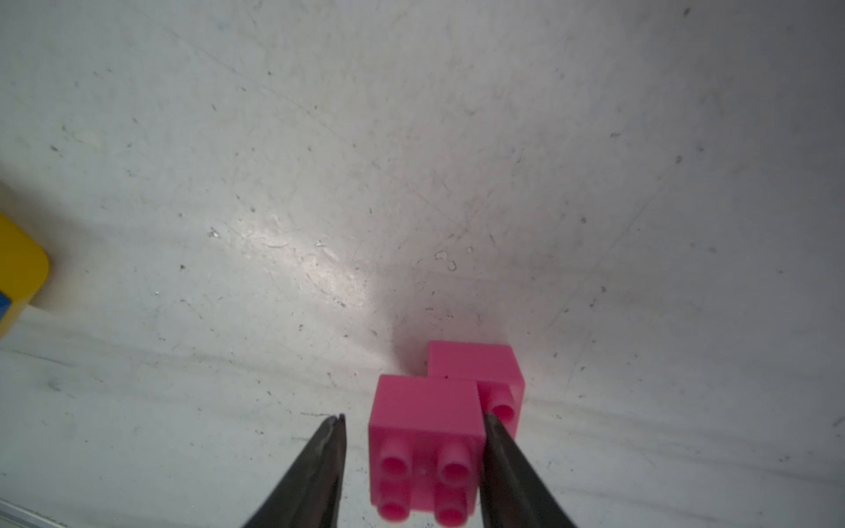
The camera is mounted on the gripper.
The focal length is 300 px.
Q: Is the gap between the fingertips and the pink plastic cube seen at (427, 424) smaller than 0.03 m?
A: yes
